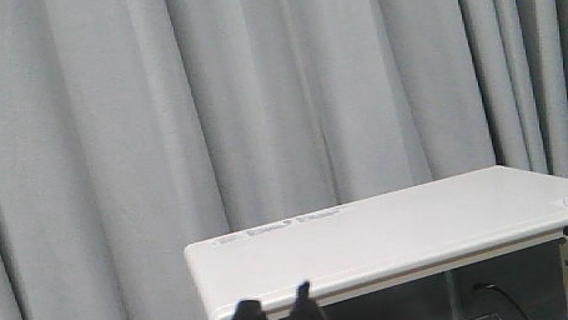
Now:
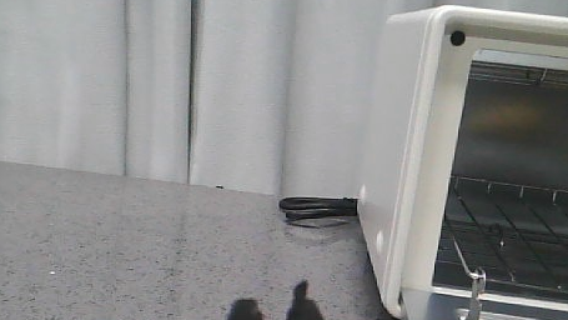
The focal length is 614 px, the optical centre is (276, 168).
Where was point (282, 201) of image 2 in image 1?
out of view
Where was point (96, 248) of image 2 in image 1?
out of view
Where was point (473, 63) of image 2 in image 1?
out of view
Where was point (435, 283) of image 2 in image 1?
out of view
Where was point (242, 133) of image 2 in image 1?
out of view
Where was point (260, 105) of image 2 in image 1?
out of view
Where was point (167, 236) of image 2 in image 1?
out of view
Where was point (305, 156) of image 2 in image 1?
out of view
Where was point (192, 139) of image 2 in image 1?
out of view
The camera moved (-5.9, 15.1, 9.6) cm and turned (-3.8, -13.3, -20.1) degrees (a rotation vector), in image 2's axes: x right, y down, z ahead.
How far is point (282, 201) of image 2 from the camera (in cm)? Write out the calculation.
In image 1: out of view, so can't triangulate
Depth by eye ≈ 62.4 cm
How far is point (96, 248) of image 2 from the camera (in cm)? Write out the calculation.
In image 1: out of view, so can't triangulate
Depth by eye ≈ 48.6 cm
